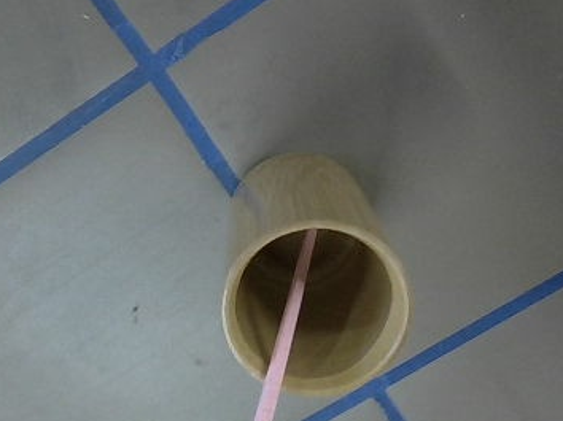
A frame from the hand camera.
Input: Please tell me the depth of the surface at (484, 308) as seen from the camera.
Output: The camera is 17.8 inches from the surface at (484, 308).
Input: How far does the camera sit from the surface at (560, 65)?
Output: Roughly 16.1 inches from the viewpoint.
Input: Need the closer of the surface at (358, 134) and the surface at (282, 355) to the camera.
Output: The nearer one is the surface at (282, 355).
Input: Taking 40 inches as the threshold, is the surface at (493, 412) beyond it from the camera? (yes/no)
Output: no
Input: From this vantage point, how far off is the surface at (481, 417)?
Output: Maybe 18.8 inches.
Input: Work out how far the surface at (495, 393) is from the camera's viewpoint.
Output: Maybe 18.6 inches.
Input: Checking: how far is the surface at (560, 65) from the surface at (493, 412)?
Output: Around 8.8 inches.
